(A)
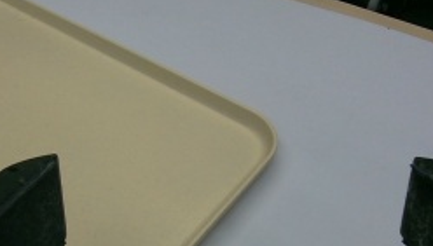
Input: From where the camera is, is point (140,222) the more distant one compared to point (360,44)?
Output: Nope.
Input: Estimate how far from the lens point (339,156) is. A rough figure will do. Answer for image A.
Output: 271 millimeters.
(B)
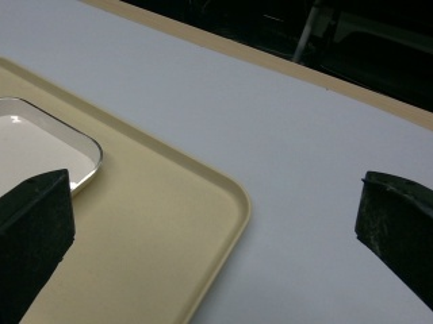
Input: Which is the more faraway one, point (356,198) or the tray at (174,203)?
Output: Point (356,198).
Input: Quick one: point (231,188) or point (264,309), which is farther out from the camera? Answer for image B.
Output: Point (231,188).
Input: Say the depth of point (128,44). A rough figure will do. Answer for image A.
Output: 360 millimeters.
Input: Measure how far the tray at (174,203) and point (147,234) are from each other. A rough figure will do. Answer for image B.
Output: 36 millimeters.
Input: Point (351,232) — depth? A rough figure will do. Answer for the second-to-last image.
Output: 222 millimeters.
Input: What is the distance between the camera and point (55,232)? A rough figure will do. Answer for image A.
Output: 83 millimeters.
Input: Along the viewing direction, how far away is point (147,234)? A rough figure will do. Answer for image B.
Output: 223 millimeters.
